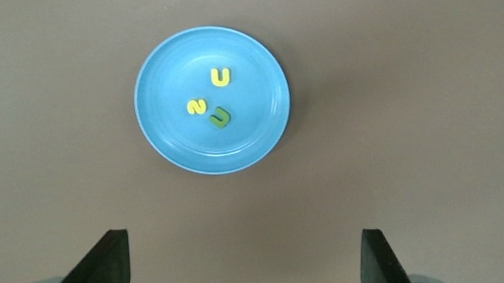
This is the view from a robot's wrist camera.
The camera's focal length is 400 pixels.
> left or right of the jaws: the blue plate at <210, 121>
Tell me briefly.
Pretty sure it's left.
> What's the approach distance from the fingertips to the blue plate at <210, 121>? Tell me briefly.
About 0.361 m along the axis.
